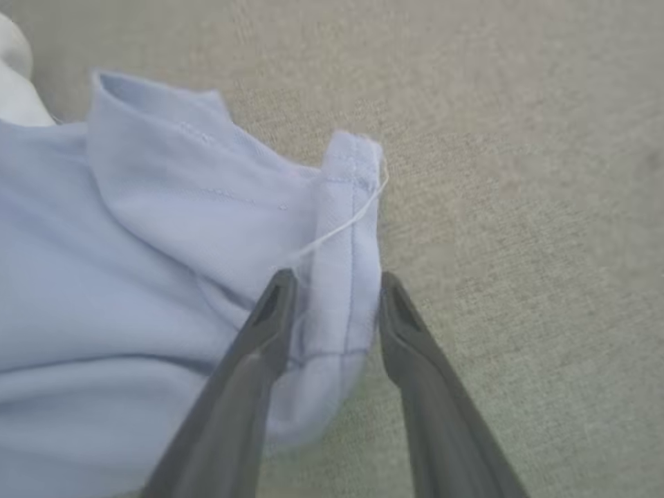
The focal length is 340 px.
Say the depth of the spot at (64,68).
6.9 inches
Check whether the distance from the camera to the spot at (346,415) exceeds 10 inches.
no
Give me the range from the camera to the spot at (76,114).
6.3 inches
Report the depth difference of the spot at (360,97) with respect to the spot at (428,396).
3.2 inches
